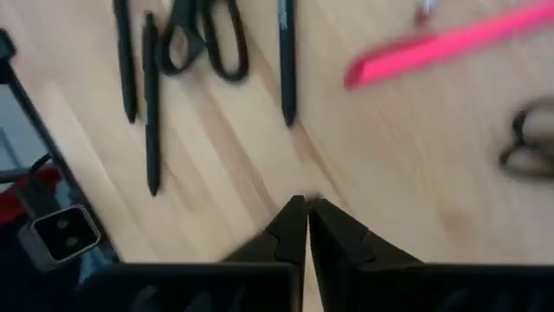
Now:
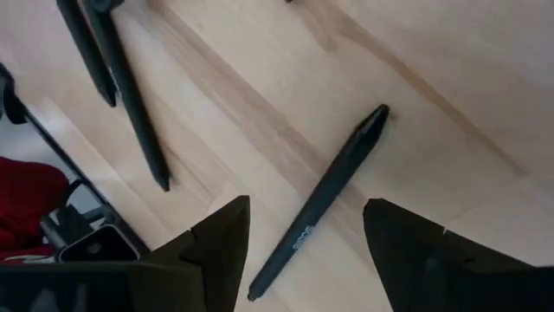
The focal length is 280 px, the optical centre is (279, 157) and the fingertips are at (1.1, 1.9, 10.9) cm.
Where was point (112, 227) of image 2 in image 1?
[80, 209]
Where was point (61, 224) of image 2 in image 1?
[31, 194]
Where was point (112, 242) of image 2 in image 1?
[78, 222]
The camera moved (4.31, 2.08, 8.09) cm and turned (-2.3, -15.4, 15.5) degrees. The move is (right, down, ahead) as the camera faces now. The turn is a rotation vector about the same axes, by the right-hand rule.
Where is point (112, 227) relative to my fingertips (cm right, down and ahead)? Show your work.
Same point in image 1: (80, 209)
Lens distortion: small
With the camera's turn undone = (80, 209) rotated by (2.3, 15.4, -15.5) degrees = (193, 227)
Disparity in x = 193 − 112 = 81 px
Pixels from centre = 193 − 279 = -86 px
Depth = (focal length × move right − pixels from centre × move ahead) / disparity = (280 × 4.31 − (-86) × 8.09) / 81 = (1206.8 − (-695.74)) / 81 = 1902.54 / 81 = 23.5 cm
Right of the camera ≈ -14.2 cm
Down from the camera ≈ 6.0 cm
Offset = (right, down, depth) − fingertips = (-14.2, 6.0, 23.5) − (1.1, 1.9, 10.9) = (-15.3, 4.1, 12.6) cm
If I closed now, would that point be between the fingertips? no
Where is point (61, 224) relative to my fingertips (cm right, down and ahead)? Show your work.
Same point in image 1: (31, 194)
Lens distortion: small
With the camera's turn undone = (31, 194) rotated by (2.3, 15.4, -15.5) degrees = (156, 223)
Disparity in x = 156 − 61 = 95 px
Pixels from centre = 156 − 279 = -123 px
Depth = (focal length × move right − pixels from centre × move ahead) / disparity = (280 × 4.31 − (-123) × 8.09) / 95 = (1206.8 − (-995.07)) / 95 = 2201.87 / 95 = 23.2 cm
Right of the camera ≈ -18.3 cm
Down from the camera ≈ 5.6 cm
Offset = (right, down, depth) − fingertips = (-18.3, 5.6, 23.2) − (1.1, 1.9, 10.9) = (-19.4, 3.7, 12.3) cm
If I closed now, would that point be between the fingertips? no
